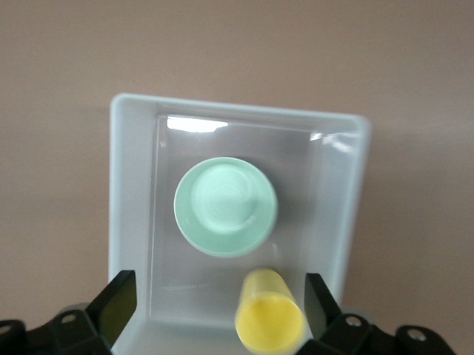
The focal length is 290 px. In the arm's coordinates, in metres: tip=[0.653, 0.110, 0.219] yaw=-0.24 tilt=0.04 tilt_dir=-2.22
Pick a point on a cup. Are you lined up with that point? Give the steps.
Cup: pixel (267, 316)
Where the gripper would land: (234, 205)
Error right in the picture ≈ 0.039 m
Error up in the picture ≈ -0.129 m
Picture right, in the arm's axes = (cos(yaw), sin(yaw)) = (cos(-0.24), sin(-0.24)) = (0.971, -0.238)
Picture up, in the arm's axes = (-sin(yaw), cos(yaw)) = (0.238, 0.971)
Move = error right * picture right + error up * picture up = 0.039 * (0.971, -0.238) + (-0.129) * (0.238, 0.971) = (0.007, -0.135) m
Goal = tip + move = (0.653, 0.110) + (0.007, -0.135) = (0.660, -0.025) m
Distance to move = sqrt(0.007^2 + (-0.135)^2) = 0.135 m
Lined up (within 0.02 m)? 0.135 >= 0.02, so no
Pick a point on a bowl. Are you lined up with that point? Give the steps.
Bowl: pixel (225, 205)
Where the gripper would land: (234, 205)
Error right in the picture ≈ -0.012 m
Error up in the picture ≈ 0.000 m
Picture right, in the arm's axes = (cos(yaw), sin(yaw)) = (cos(-0.24), sin(-0.24)) = (0.971, -0.238)
Picture up, in the arm's axes = (-sin(yaw), cos(yaw)) = (0.238, 0.971)
Move = error right * picture right + error up * picture up = -0.012 * (0.971, -0.238) + 0.000 * (0.238, 0.971) = (-0.012, 0.003) m
Goal = tip + move = (0.653, 0.110) + (-0.012, 0.003) = (0.641, 0.113) m
Distance to move = sqrt((-0.012)^2 + 0.003^2) = 0.012 m
Lined up (within 0.02 m)? 0.012 < 0.02, so yes
